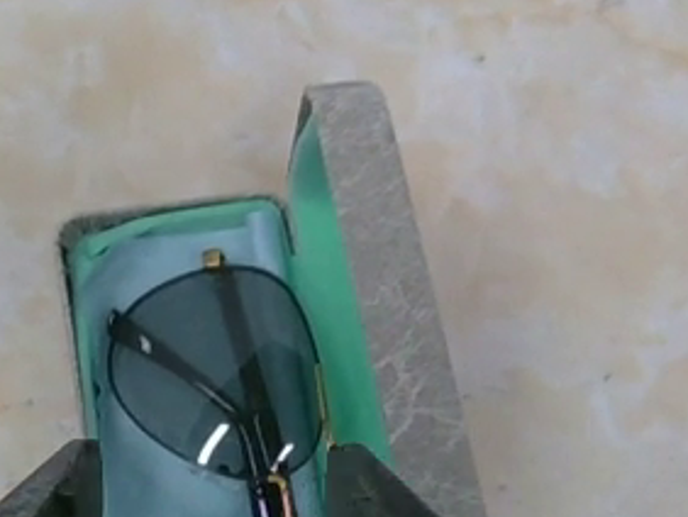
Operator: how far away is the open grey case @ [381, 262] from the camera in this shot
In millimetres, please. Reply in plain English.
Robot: It's roughly 199 millimetres from the lens.
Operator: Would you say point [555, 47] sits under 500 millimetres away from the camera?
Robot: Yep.
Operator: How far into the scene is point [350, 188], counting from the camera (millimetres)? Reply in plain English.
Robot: Point [350, 188] sits about 203 millimetres away.
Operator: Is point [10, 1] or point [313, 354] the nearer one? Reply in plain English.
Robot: point [313, 354]
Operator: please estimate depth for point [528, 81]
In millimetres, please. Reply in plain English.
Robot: Looks like 316 millimetres.
